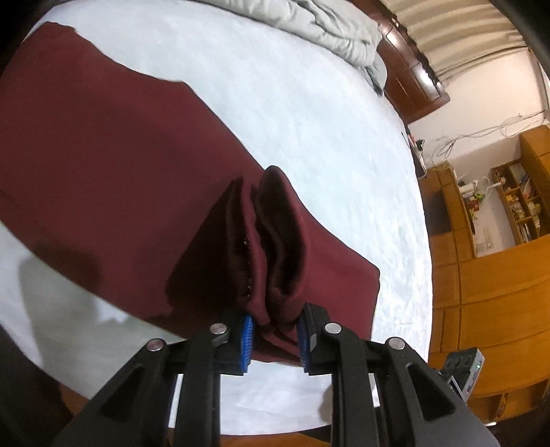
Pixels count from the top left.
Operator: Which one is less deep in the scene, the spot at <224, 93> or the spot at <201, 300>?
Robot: The spot at <201, 300>
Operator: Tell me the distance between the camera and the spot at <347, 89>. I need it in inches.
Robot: Around 25.0 inches
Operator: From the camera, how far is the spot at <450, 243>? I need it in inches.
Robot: Around 53.7 inches
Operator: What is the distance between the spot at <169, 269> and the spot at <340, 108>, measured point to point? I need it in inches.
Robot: Around 23.3 inches
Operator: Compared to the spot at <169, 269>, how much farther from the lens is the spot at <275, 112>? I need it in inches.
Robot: Around 6.0 inches
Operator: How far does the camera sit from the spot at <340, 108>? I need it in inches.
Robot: Around 20.0 inches
